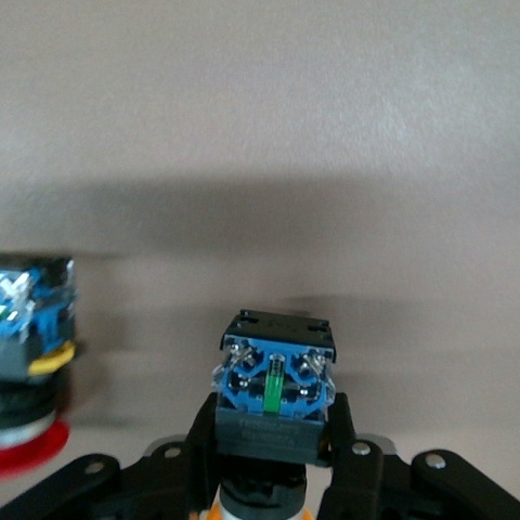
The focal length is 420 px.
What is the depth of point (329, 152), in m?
0.158
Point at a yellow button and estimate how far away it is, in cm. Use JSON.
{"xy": [52, 360], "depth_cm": 15.8}
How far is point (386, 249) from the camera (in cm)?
16.6
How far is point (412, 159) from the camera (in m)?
0.158
